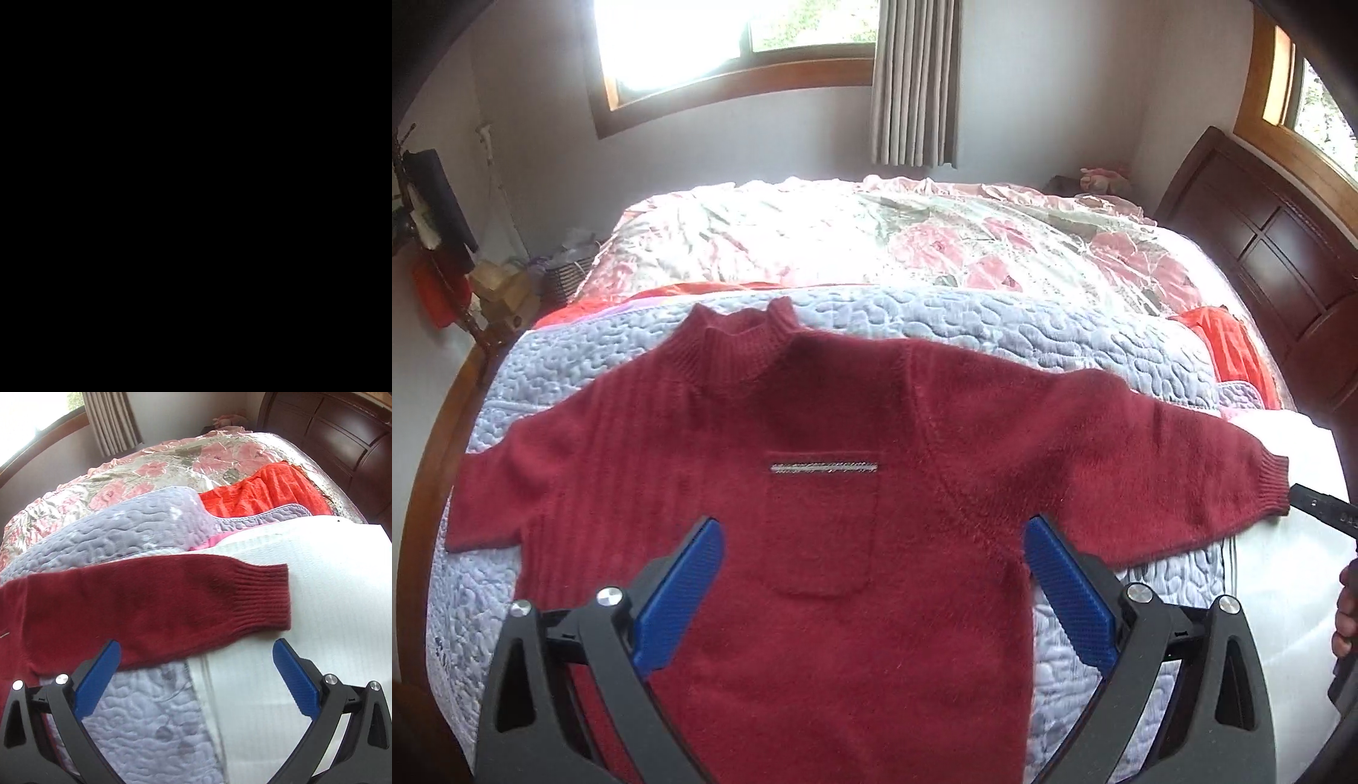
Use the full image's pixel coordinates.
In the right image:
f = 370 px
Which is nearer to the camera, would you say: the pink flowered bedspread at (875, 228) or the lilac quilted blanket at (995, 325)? The lilac quilted blanket
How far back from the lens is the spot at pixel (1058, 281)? Roughly 75.2 cm
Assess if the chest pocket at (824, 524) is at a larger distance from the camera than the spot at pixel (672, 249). No
